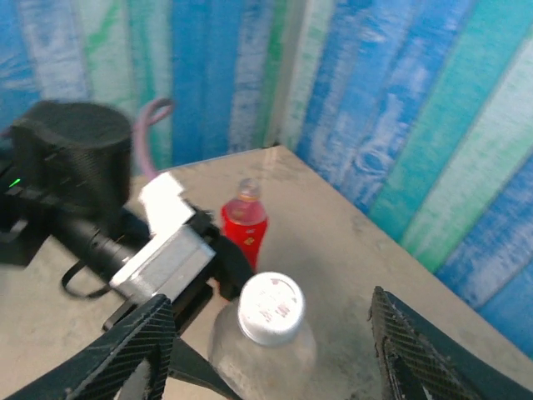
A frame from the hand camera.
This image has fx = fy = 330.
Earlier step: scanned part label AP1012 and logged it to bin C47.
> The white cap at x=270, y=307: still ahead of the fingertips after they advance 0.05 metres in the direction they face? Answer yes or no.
No.
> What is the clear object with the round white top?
A bottle with a white cap
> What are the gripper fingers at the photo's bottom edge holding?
Nothing
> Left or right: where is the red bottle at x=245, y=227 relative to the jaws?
Left.
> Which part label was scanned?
AP1012
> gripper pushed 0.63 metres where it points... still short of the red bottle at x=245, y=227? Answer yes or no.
No.
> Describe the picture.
A robot arm with a black and silver gripper is beside a clear white-capped bottle and a red bottle on a beige tabletop, with blue, green and white painted panels behind.
